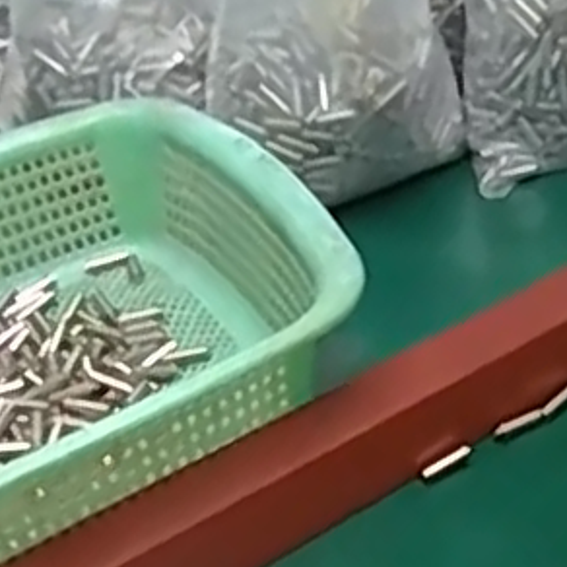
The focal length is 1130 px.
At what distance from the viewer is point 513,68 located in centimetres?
56.1

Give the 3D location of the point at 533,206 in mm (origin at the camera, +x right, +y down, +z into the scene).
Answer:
(135, -41, 600)

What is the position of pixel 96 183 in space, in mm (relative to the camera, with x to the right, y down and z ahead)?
(-91, -49, 554)

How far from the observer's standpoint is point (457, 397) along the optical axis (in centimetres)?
42.5

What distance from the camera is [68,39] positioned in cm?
59.7

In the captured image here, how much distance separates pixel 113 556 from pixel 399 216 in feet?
0.925

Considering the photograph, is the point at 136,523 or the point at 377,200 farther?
the point at 377,200

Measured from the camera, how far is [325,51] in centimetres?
54.8

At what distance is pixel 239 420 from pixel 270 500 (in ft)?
0.099

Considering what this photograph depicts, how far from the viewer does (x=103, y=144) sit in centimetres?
54.8

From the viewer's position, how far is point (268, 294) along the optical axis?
48.6cm

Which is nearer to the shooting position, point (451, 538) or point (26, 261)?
point (451, 538)

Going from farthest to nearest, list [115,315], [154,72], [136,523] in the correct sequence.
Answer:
[154,72]
[115,315]
[136,523]

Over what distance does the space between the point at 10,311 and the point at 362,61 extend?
20.6 centimetres

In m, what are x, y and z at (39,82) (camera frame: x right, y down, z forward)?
(-0.126, -0.105, 0.587)

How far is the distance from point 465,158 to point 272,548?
27.3cm

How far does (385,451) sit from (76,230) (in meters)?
0.216

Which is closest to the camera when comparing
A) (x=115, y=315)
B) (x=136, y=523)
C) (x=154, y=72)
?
(x=136, y=523)

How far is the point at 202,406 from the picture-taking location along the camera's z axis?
1.302 ft

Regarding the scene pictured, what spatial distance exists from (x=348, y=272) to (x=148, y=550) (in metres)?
0.116

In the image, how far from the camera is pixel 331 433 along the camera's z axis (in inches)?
16.05

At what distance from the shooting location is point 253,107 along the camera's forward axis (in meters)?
0.553
